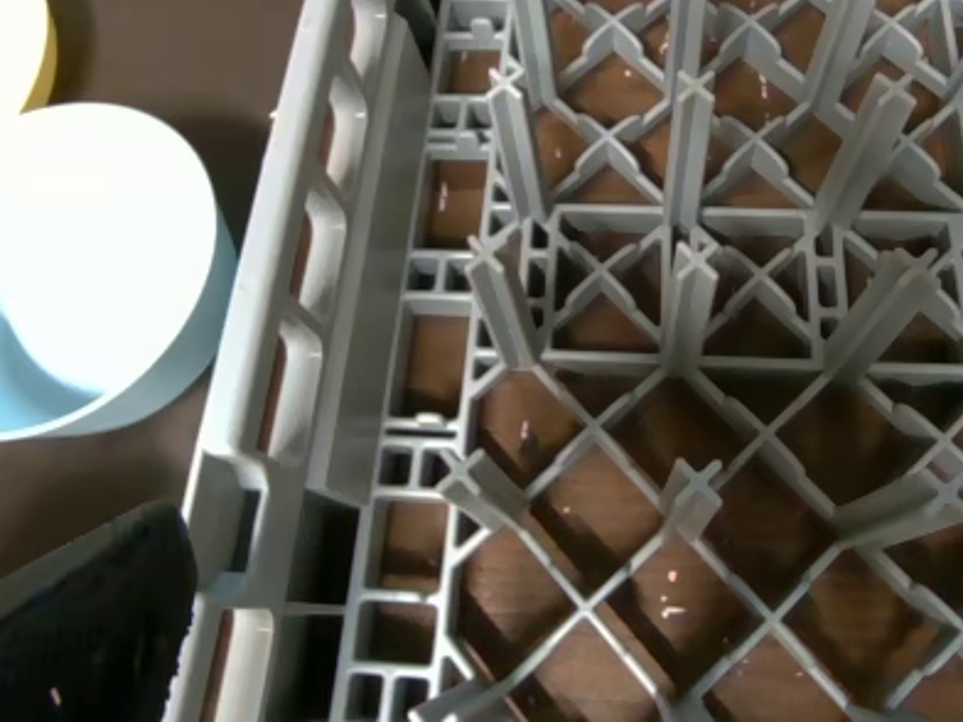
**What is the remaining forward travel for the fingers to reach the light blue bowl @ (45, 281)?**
19.5 cm

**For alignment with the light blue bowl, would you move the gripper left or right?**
left

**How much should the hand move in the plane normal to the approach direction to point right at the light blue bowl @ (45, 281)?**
left by 19.7 cm, then down by 5.3 cm

